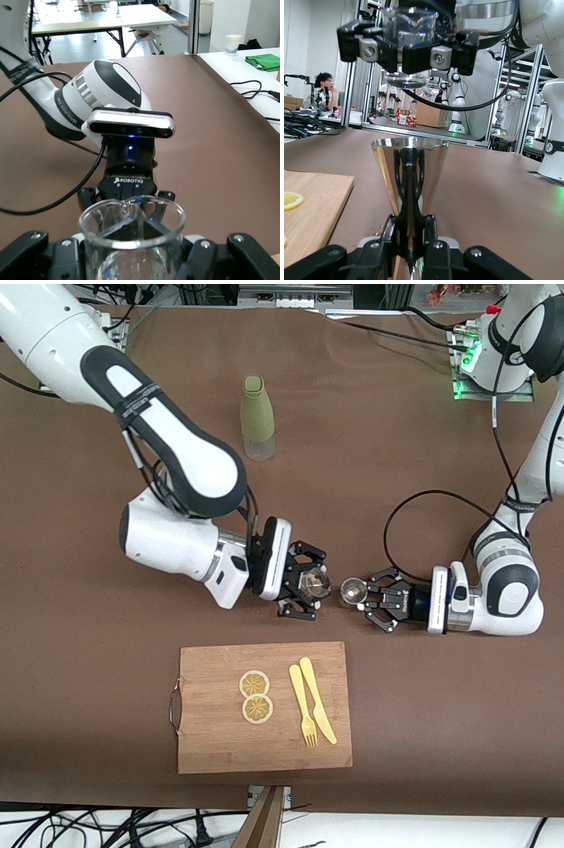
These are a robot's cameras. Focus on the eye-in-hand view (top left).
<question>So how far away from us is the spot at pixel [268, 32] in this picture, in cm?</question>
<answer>Its depth is about 224.5 cm.</answer>
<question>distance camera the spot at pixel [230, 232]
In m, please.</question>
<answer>I'd say 0.352 m.</answer>
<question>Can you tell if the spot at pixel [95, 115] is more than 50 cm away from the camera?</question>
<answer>Nope.</answer>
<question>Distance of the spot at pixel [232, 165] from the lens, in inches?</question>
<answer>That's 18.6 in.</answer>
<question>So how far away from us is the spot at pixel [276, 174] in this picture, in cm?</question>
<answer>The spot at pixel [276, 174] sits about 44.0 cm away.</answer>
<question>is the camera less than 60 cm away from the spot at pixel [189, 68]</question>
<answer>Nope.</answer>
